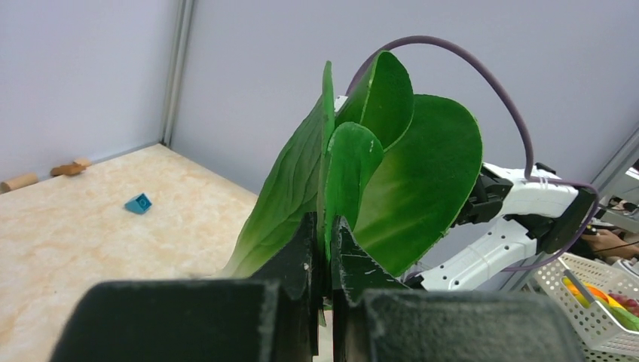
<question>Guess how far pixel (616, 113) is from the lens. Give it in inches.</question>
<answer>About 25 in.</answer>
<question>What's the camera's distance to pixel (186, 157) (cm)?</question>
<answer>About 91 cm.</answer>
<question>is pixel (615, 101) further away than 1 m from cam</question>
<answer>Nope.</answer>
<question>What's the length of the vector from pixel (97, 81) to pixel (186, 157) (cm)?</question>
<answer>About 28 cm.</answer>
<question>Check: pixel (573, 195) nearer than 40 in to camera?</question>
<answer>Yep.</answer>
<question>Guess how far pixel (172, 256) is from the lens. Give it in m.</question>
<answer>About 0.60 m.</answer>
